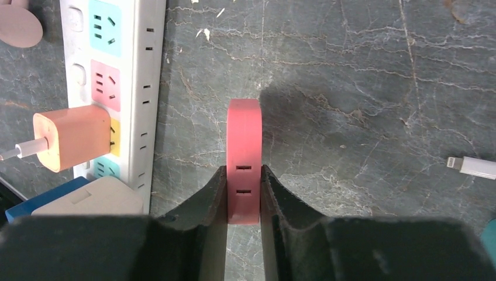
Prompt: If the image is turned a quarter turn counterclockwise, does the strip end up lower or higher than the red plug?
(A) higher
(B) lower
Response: B

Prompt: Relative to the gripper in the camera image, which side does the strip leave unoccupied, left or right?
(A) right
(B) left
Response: A

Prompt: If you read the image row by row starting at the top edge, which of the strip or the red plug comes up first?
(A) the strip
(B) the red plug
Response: A

